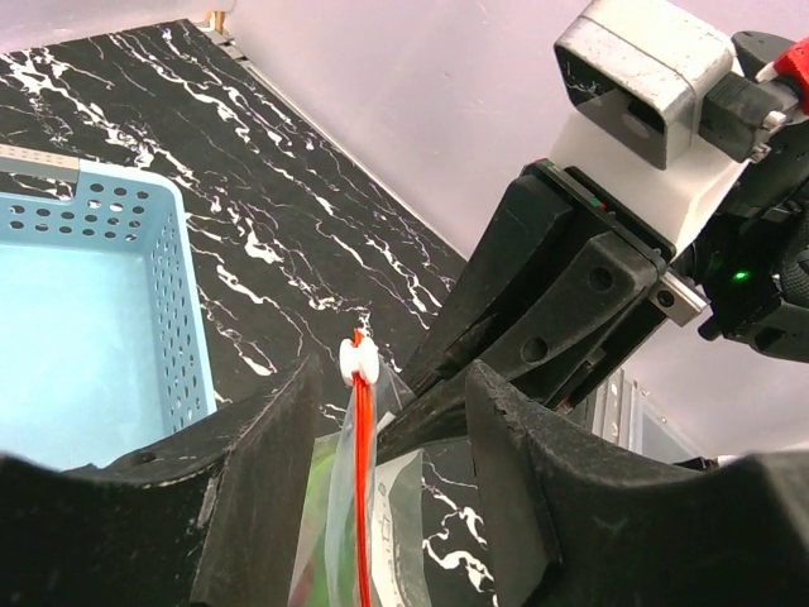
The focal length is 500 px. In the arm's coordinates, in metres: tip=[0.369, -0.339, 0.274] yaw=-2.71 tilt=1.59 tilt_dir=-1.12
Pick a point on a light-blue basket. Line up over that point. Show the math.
Light-blue basket: pixel (105, 367)
Spot straight below the gripper: (169, 559)
Gap right in the image ≈ -0.080 m
Gap up in the image ≈ 0.114 m
Image right, in the arm's axes = (cos(yaw), sin(yaw)) = (cos(-2.71), sin(-2.71)) = (-0.908, -0.418)
Image up, in the arm's axes = (-sin(yaw), cos(yaw)) = (0.418, -0.908)
Move = gap right × image right + gap up × image up = -0.080 × (-0.908, -0.418) + 0.114 × (0.418, -0.908) = (0.120, -0.070) m
New position = tip + move = (0.369, -0.339) + (0.120, -0.070) = (0.489, -0.409) m
Distance to move = √(0.120² + (-0.070)²) = 0.139 m
Already lined up (within 0.02 m)? 0.139 ≥ 0.02, so no
